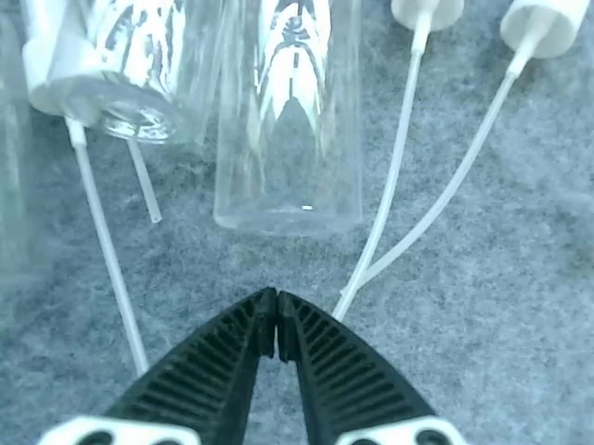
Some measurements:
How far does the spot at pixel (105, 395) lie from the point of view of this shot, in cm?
around 13.2 cm
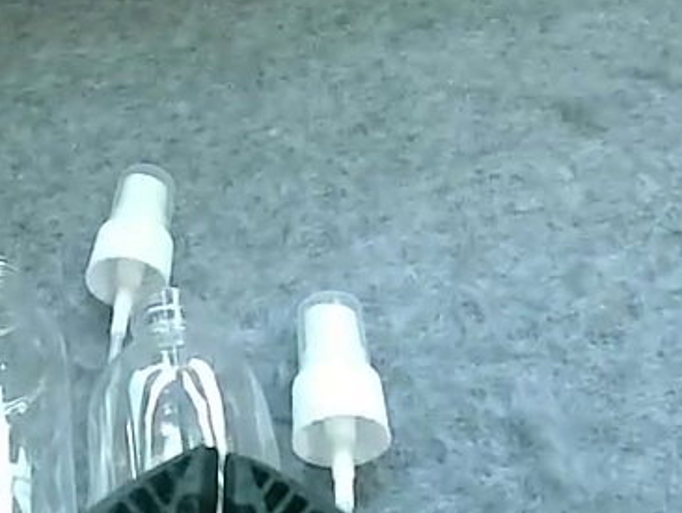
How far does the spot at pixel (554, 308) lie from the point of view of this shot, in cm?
around 23.1 cm
